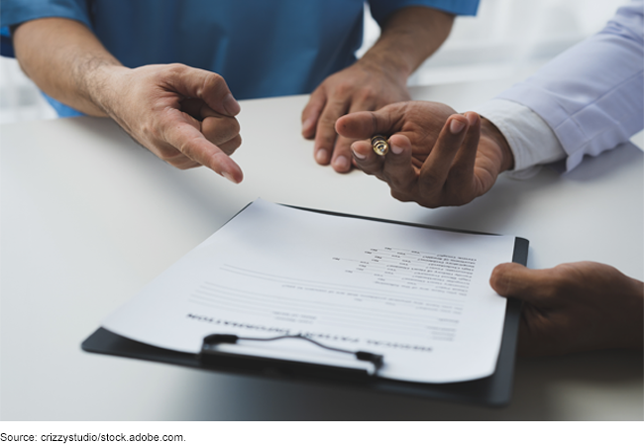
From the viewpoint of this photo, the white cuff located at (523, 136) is 63.4 centimeters away.
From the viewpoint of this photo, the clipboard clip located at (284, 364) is 39.1 centimeters away.
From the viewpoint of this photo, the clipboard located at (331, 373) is 39.0 centimeters away.
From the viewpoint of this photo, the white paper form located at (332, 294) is 45.2 centimeters away.
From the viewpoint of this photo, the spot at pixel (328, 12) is 88.6 centimeters away.
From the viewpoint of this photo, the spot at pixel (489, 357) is 40.4 centimeters away.
